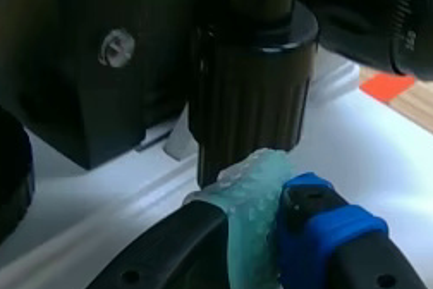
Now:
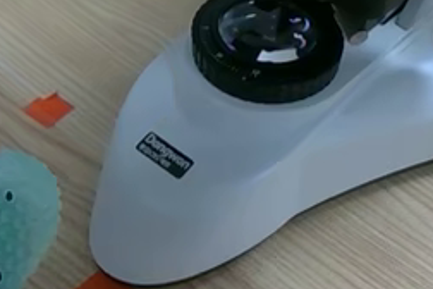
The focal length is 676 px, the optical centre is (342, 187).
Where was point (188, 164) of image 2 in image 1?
out of view
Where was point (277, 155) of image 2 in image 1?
out of view
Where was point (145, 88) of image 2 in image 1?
out of view
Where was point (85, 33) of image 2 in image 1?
out of view
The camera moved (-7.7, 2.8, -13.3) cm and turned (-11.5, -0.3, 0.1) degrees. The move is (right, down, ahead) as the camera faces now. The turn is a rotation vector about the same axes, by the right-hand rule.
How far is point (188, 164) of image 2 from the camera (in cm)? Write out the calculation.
Same point in image 1: out of view, so can't triangulate
Depth ≈ 27.0 cm
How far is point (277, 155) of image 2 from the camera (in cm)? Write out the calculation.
Same point in image 1: out of view, so can't triangulate
Depth ≈ 27.6 cm
